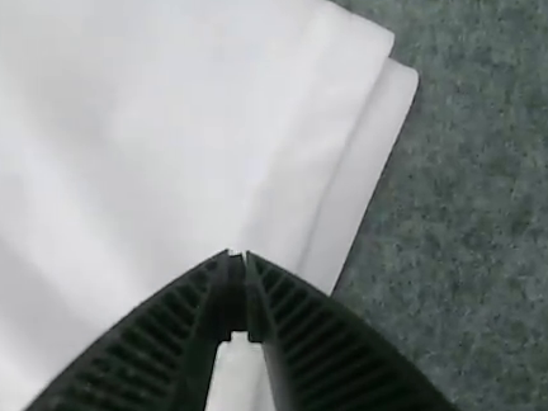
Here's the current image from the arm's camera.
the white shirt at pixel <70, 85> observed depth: 13.4cm
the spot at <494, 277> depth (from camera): 15.5cm
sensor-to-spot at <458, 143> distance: 15.0cm
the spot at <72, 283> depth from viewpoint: 13.7cm
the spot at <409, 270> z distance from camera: 15.1cm
